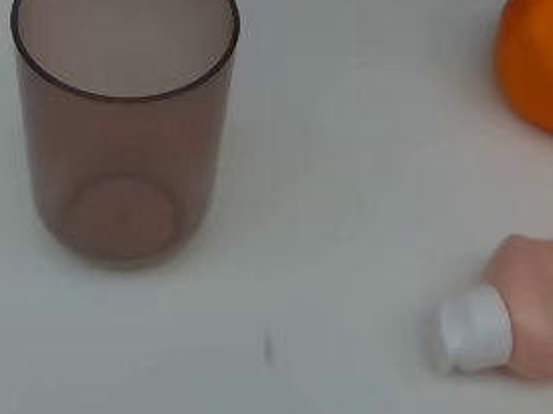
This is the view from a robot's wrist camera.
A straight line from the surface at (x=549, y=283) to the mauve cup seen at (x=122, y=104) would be 15.8 cm long.
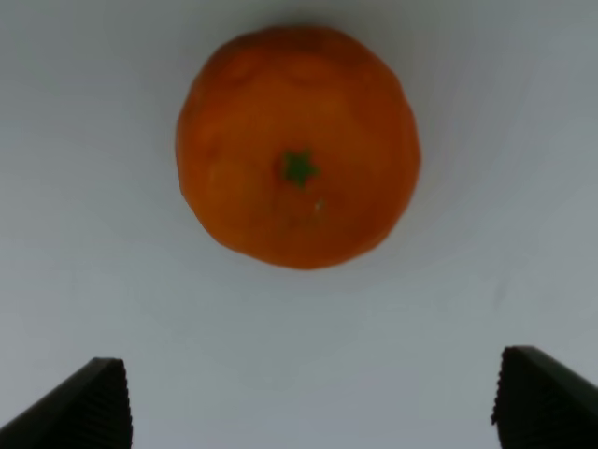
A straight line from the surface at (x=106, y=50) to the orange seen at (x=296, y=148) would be 10.9 cm long.
